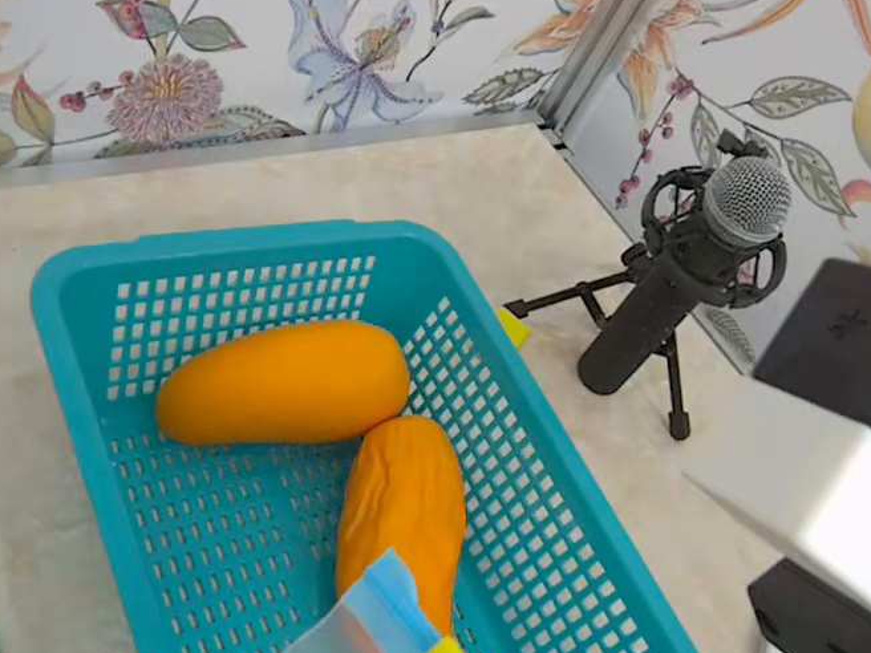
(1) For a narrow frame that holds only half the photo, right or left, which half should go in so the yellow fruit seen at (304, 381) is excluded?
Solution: right
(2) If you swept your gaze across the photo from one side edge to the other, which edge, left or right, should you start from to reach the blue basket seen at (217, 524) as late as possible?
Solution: right
